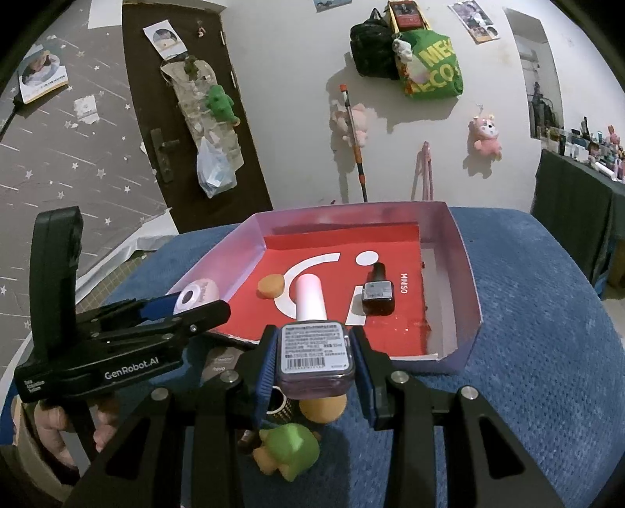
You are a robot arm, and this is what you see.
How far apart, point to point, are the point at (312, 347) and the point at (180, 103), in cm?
Approximately 126.3 cm.
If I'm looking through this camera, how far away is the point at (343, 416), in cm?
Close to 16.7 cm.
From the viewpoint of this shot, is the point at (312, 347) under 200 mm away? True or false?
True
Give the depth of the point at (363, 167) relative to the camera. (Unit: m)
Around 1.302 m.
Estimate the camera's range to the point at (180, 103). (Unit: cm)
It's 80.5 cm away.
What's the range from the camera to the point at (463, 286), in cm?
Depth: 18.9 cm.
